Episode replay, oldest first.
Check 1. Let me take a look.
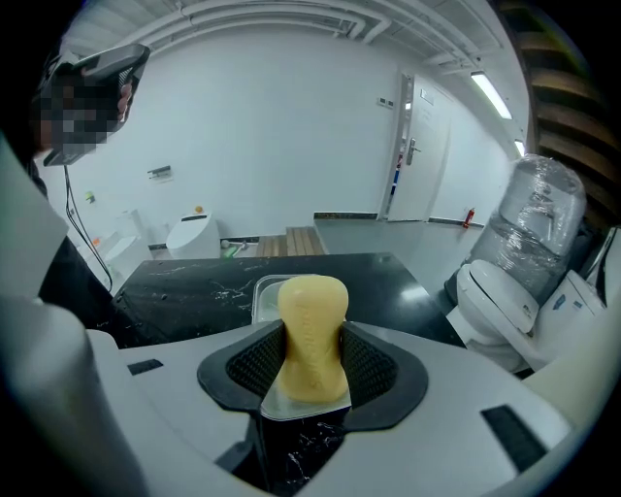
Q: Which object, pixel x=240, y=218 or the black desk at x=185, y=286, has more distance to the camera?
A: pixel x=240, y=218
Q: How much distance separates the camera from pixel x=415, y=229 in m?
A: 1.88
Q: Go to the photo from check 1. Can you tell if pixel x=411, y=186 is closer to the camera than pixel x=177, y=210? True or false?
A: false
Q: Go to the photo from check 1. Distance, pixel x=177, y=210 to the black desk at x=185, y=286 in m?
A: 2.06
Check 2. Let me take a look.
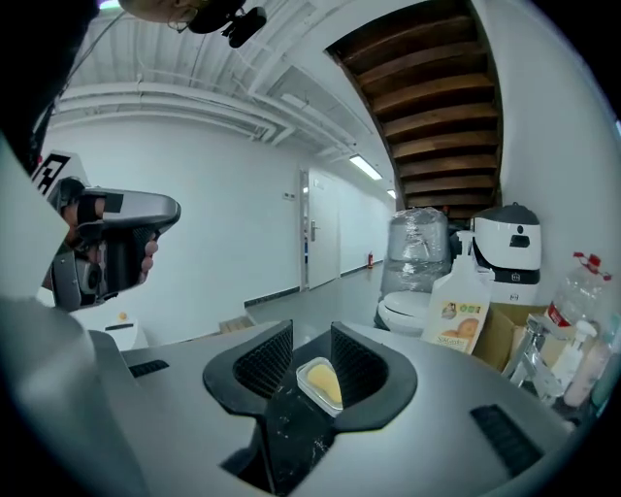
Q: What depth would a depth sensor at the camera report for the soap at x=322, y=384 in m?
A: 0.23
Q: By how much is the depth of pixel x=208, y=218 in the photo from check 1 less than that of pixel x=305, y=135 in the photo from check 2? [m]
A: 0.66
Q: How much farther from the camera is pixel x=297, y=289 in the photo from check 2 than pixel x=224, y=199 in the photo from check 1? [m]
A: 0.79
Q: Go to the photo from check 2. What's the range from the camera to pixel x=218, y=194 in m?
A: 1.44
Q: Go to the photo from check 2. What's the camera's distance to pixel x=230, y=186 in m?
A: 1.53
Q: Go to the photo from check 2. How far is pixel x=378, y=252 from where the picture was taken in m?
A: 4.44
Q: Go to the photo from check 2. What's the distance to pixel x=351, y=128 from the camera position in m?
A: 1.81
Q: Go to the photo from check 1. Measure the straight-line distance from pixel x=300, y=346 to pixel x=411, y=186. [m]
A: 2.33
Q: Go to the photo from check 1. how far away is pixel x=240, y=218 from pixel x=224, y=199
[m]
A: 0.30
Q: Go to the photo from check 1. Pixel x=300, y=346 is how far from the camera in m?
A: 0.09
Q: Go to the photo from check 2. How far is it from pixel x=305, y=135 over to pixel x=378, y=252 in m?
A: 3.80
